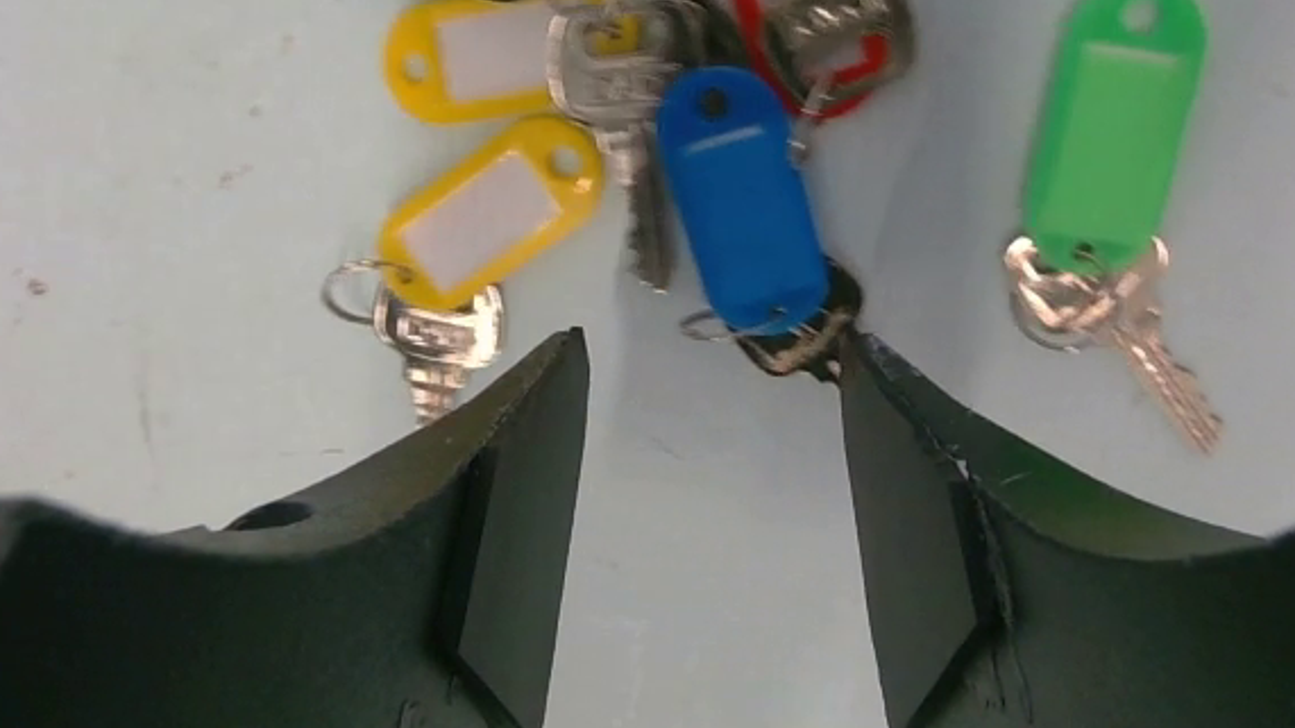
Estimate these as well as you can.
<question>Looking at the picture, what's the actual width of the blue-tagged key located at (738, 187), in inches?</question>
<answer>Approximately 0.9 in</answer>
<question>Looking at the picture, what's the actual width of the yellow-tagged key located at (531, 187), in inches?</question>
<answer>Approximately 0.9 in</answer>
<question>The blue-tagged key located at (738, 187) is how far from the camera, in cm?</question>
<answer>Approximately 15.2 cm</answer>
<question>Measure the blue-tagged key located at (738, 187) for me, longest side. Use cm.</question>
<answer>Approximately 4.8 cm</answer>
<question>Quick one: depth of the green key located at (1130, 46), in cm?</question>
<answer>Approximately 14.0 cm</answer>
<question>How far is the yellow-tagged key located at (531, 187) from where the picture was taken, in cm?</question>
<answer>Approximately 16.3 cm</answer>
